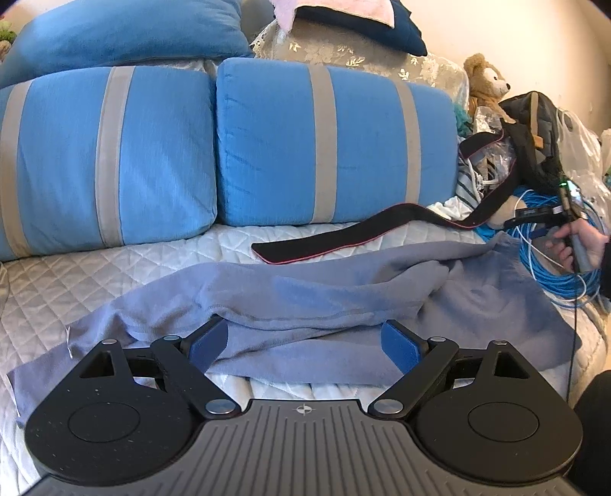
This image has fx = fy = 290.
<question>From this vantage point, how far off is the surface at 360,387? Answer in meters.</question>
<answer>Somewhere near 0.276 m.</answer>
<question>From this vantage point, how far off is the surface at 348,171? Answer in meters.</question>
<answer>Somewhere near 0.523 m.</answer>
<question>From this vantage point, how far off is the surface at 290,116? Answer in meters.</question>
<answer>Somewhere near 0.460 m.</answer>
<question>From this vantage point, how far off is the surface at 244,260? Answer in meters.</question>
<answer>Somewhere near 0.434 m.</answer>
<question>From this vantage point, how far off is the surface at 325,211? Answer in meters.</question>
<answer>Somewhere near 0.540 m.</answer>
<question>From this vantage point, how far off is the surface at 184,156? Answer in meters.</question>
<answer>Somewhere near 0.415 m.</answer>
